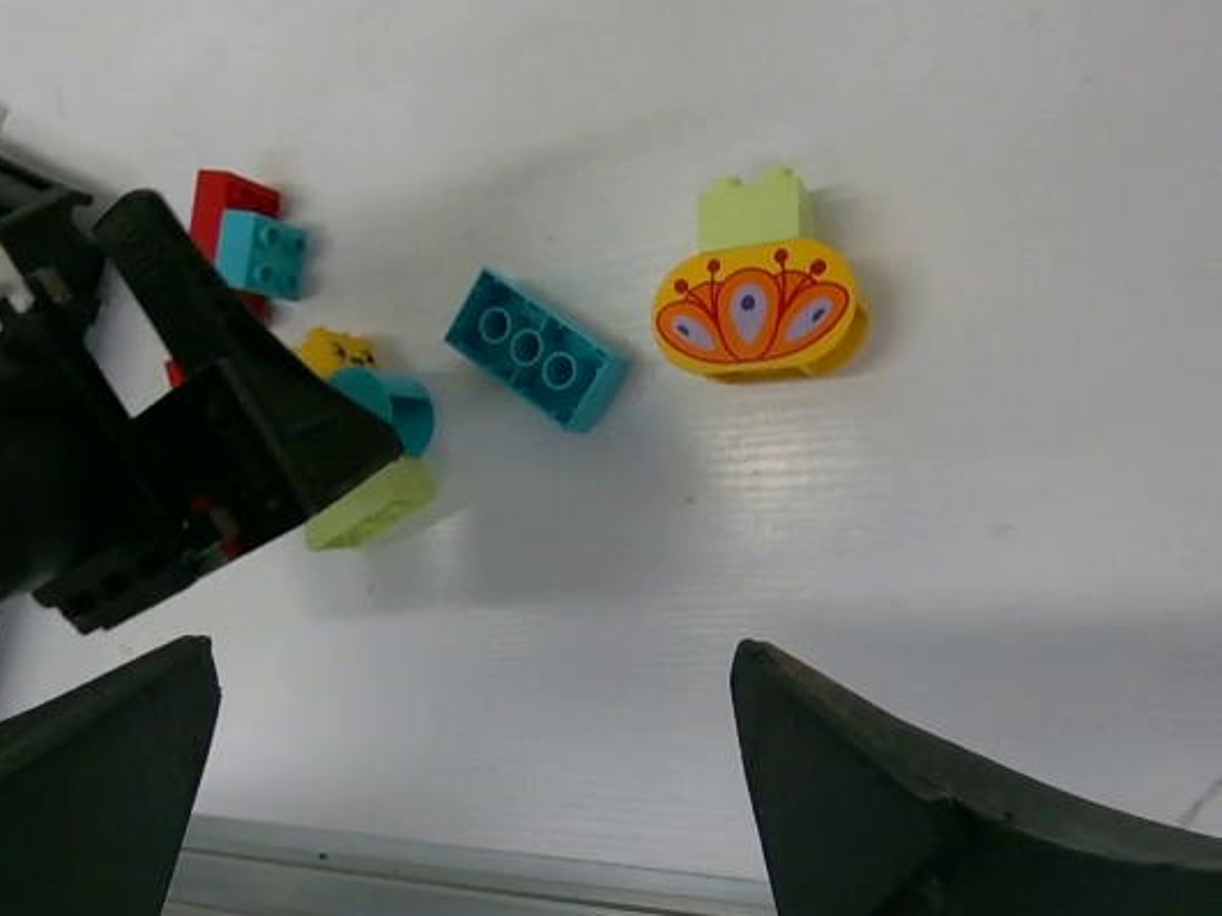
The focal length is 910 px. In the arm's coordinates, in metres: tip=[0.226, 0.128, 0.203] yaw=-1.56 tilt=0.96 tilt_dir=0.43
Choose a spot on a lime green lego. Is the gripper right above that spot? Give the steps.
Lime green lego: at (401, 489)
Going straight down, the gripper lands at: (769, 591)
Gap right in the image ~ -0.137 m
Gap up in the image ~ 0.036 m
Image right, in the arm's axes = (cos(yaw), sin(yaw)) = (cos(-1.56), sin(-1.56)) = (0.011, -1.000)
Image up, in the arm's axes = (-sin(yaw), cos(yaw)) = (1.000, 0.011)
Move = gap right * image right + gap up * image up = -0.137 * (0.011, -1.000) + 0.036 * (1.000, 0.011) = (0.034, 0.137) m
Goal = tip + move = (0.226, 0.128) + (0.034, 0.137) = (0.260, 0.265) m
Distance to move = sqrt(0.034**2 + 0.137**2) = 0.141 m
Lined up (within 0.02 m)? 0.141 >= 0.02, so no
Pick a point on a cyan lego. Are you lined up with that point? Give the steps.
Cyan lego: at (509, 334)
Going straight down, the gripper lands at: (769, 591)
Gap right in the image ~ -0.089 m
Gap up in the image ~ 0.092 m
Image right, in the arm's axes = (cos(yaw), sin(yaw)) = (cos(-1.56), sin(-1.56)) = (0.011, -1.000)
Image up, in the arm's axes = (-sin(yaw), cos(yaw)) = (1.000, 0.011)
Move = gap right * image right + gap up * image up = -0.089 * (0.011, -1.000) + 0.092 * (1.000, 0.011) = (0.091, 0.090) m
Goal = tip + move = (0.226, 0.128) + (0.091, 0.090) = (0.317, 0.218) m
Distance to move = sqrt(0.091**2 + 0.090**2) = 0.128 m
Lined up (within 0.02 m)? 0.128 >= 0.02, so no
